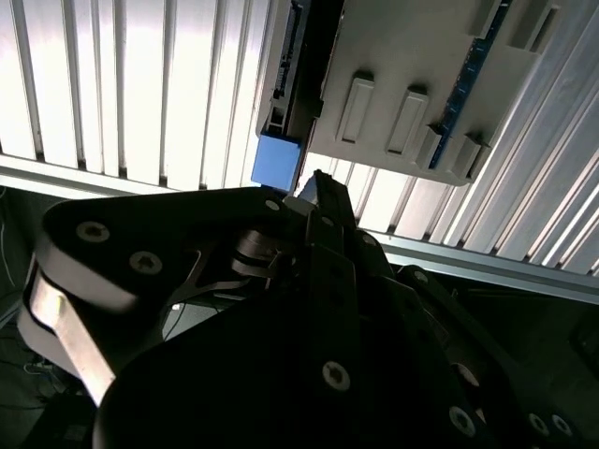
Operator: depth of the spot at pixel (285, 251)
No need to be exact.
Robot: approximately 0.11 metres
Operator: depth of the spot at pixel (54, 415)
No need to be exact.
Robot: approximately 1.71 metres
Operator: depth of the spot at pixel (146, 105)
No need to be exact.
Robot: approximately 0.33 metres
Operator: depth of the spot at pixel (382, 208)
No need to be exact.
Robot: approximately 0.38 metres
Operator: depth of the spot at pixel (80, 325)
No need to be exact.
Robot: approximately 0.07 metres
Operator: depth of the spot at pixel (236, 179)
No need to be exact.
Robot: approximately 0.36 metres
